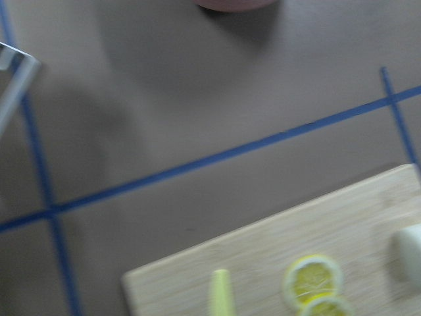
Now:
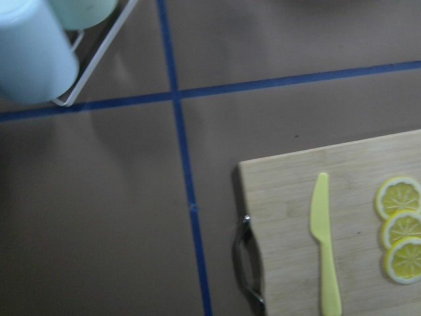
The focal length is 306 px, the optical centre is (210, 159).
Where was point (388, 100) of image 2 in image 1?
[284, 171]
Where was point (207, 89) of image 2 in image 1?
[87, 201]
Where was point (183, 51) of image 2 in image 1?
[55, 166]
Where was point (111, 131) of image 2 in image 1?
out of view
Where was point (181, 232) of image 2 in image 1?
out of view
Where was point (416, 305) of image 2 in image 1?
out of view
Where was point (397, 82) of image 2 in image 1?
[290, 151]
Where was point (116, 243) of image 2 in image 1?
out of view
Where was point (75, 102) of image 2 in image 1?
out of view
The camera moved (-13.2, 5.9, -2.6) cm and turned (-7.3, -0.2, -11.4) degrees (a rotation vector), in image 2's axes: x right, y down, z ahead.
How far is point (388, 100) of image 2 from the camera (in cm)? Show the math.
Same point in image 1: (284, 171)
Lens distortion: small
With the camera's turn undone = (284, 171) rotated by (7.3, 0.2, 11.4) degrees = (285, 147)
Parallax in x = 285 - 388 = -103 px
Pixels from centre = 285 - 210 = 75 px
Depth = (focal length * move right - pixels from centre * move ahead) / parallax = (306 * (-13.2) - 75 * (-2.6)) / (-103) = (-4039.2 - (-195)) / (-103) = -3844.2 / (-103) = 37.3 cm
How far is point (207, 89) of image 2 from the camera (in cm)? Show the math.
Same point in image 1: (87, 201)
Lens distortion: small
With the camera's turn undone = (87, 201) rotated by (7.3, 0.2, 11.4) degrees = (87, 137)
Parallax in x = 87 - 207 = -120 px
Pixels from centre = 87 - 210 = -123 px
Depth = (focal length * move right - pixels from centre * move ahead) / parallax = (306 * (-13.2) - (-123) * (-2.6)) / (-120) = (-4039.2 - 319.8) / (-120) = -4359 / (-120) = 36.3 cm
